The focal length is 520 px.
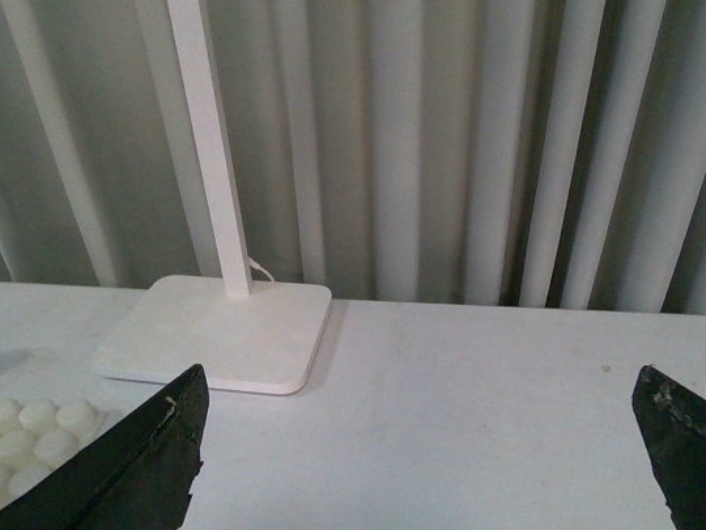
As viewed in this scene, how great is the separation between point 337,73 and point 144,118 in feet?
0.729

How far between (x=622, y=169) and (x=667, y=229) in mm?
77

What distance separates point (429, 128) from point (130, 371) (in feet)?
1.215

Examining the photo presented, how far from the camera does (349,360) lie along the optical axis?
50.0cm

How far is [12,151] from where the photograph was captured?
610 millimetres

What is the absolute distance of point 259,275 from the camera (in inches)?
25.05

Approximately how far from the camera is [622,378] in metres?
0.469

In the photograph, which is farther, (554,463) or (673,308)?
(673,308)

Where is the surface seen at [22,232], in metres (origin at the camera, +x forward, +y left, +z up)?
(0.663, 0.416, 0.041)

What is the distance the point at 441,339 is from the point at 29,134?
513 mm

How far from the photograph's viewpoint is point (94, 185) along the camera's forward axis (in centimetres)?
60.9

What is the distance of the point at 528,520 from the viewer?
35.3 centimetres

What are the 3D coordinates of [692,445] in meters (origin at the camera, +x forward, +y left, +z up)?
(0.081, -0.054, -0.029)

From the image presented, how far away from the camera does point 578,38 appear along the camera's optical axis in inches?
17.31

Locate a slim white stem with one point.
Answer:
(196, 110)

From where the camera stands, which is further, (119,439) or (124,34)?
(124,34)

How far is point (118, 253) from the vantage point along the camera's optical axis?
65.2 cm

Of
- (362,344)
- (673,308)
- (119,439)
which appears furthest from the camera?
(673,308)
